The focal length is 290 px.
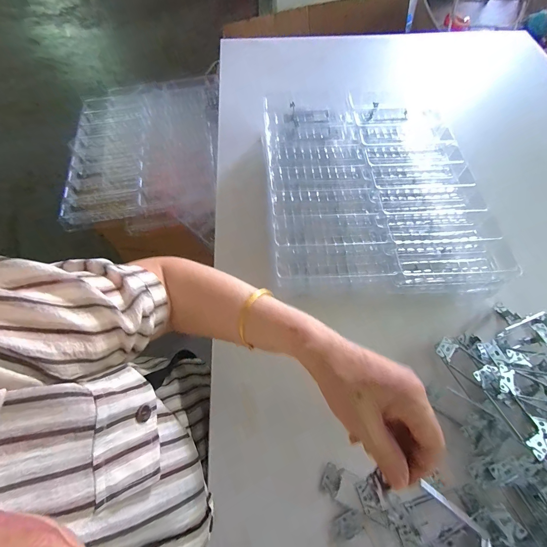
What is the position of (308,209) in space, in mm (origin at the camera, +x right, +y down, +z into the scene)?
(58, -105, 483)

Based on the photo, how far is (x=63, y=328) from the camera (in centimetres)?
21.3

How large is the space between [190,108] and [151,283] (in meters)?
0.71

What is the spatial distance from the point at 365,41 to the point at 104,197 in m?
0.83

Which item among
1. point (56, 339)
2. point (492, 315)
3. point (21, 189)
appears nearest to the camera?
point (56, 339)

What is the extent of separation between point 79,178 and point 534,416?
0.96m

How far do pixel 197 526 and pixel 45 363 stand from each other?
18.5cm

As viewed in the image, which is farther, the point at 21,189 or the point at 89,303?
the point at 21,189

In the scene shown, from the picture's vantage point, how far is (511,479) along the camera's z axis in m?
0.33

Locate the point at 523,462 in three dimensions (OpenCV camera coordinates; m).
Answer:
(0.291, 0.219, 0.343)

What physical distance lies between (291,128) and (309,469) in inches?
22.35

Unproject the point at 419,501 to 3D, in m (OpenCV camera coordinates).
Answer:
(0.172, 0.269, 0.347)

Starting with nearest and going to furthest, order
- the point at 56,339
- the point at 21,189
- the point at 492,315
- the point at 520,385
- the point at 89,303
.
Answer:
the point at 56,339
the point at 89,303
the point at 520,385
the point at 492,315
the point at 21,189

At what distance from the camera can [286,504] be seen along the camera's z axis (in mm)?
351

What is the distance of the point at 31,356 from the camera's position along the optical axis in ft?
0.62

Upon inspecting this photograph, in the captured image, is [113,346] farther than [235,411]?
No

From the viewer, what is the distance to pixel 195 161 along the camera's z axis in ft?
2.26

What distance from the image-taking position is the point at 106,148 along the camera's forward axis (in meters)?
0.76

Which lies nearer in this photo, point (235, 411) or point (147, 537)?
point (147, 537)

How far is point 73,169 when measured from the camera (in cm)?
70.6

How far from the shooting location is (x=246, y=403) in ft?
1.36

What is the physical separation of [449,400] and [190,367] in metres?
0.38

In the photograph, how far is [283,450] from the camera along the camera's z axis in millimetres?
381
